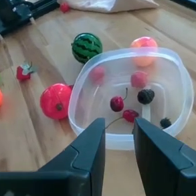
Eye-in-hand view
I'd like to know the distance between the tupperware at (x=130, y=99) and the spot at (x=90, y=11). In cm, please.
34.5 cm
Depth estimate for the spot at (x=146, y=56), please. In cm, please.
38.9 cm
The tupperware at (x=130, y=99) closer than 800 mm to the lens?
yes
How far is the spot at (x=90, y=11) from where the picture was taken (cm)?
59.9 cm
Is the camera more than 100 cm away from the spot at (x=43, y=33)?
no
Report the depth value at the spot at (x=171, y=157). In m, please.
0.067 m
